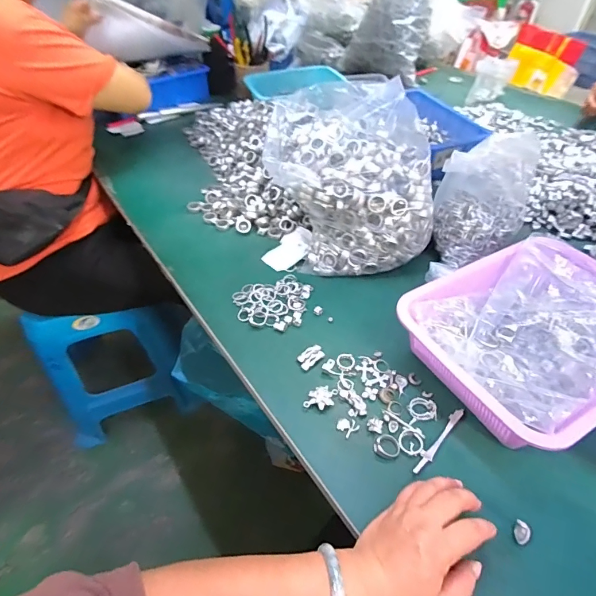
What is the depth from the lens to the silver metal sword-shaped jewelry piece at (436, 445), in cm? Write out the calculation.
Opposite edges: (459, 409), (415, 474)
Actual size parallel to the image plane ~ 8.8 cm
Size in the image = sqrt((459 - 415)**2 + (474 - 409)**2) = 78 px
Focal length ~ 390 px
Distance from the camera = focal length * actual size / size in the image = 390 * 8.8 / 78 = 44.0 cm
